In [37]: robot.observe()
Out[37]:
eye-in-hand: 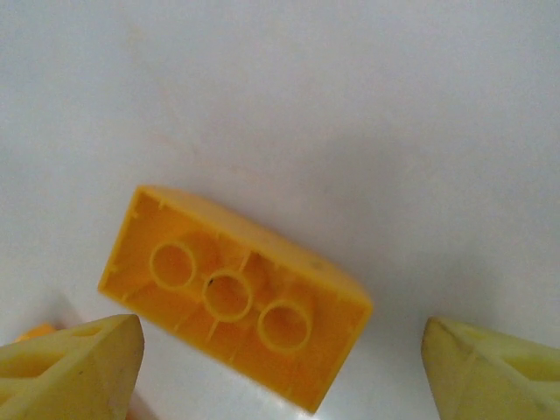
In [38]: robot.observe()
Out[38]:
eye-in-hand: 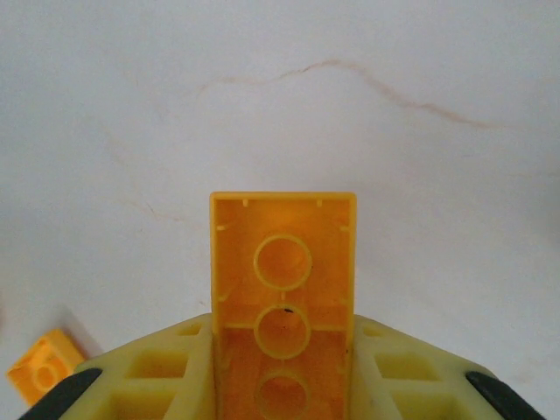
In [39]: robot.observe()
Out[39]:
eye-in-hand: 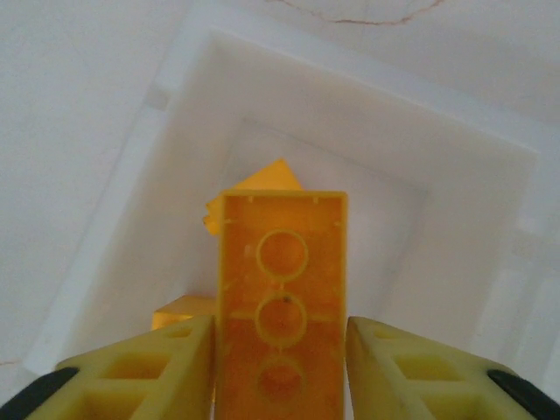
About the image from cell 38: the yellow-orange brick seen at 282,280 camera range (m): 0.074
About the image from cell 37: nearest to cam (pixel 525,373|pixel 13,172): pixel 525,373
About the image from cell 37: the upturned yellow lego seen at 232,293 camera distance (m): 0.087
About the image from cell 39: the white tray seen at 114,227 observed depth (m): 0.099
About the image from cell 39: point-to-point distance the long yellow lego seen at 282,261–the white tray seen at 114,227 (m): 0.050
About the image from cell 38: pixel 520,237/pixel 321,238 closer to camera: pixel 321,238
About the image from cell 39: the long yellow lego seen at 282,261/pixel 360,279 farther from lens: pixel 360,279
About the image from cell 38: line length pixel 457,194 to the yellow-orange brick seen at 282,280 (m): 0.108
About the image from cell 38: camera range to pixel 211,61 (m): 0.165
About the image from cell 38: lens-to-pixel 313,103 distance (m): 0.157
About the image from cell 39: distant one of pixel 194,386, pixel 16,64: pixel 16,64
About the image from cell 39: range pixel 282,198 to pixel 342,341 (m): 0.039
